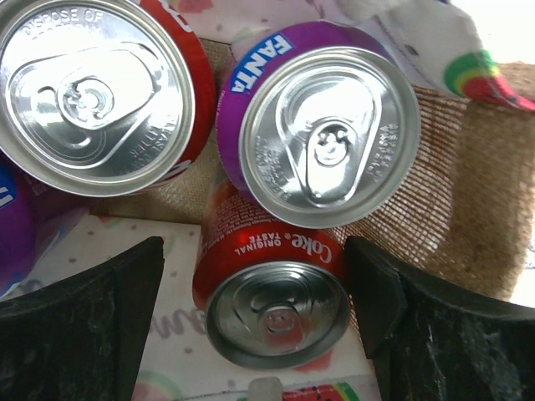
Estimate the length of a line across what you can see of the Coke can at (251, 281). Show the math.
Real size ≈ 6.0 cm
Edges: (200, 251), (342, 334)
Size in pixels = √((342 − 200)² + (334 − 251)²) = 164 px
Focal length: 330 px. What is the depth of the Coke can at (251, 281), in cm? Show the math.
Distance = focal length × real size ÷ size in pixels = 330 × 6.0 ÷ 164 = 12.1 cm
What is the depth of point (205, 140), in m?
0.100
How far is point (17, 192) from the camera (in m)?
0.107
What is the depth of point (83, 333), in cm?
8.3
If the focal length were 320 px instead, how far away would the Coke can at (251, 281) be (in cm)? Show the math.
Distance = focal length × real size ÷ size in pixels = 320 × 6.0 ÷ 164 = 11.7 cm
